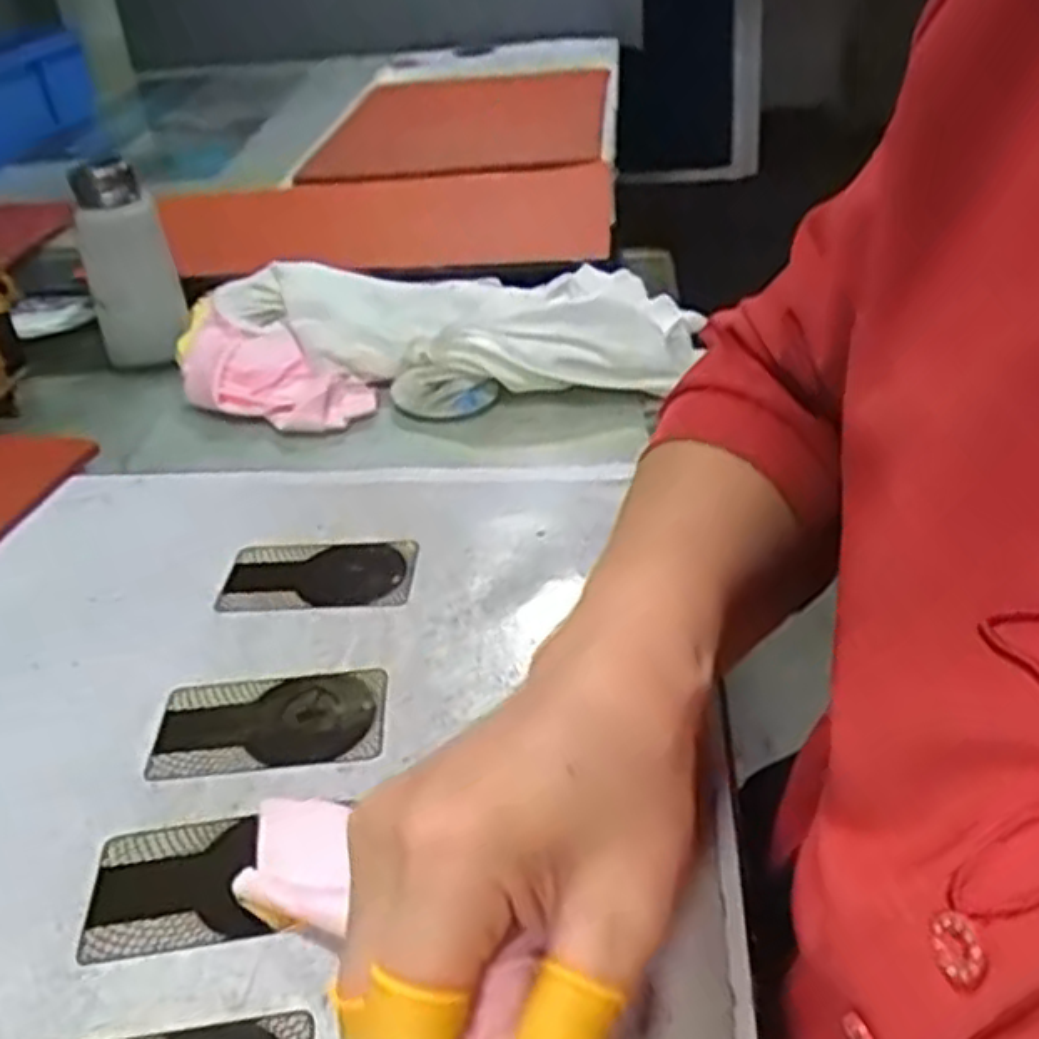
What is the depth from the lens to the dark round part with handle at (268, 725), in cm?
38.8
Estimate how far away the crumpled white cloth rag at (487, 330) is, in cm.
64.0
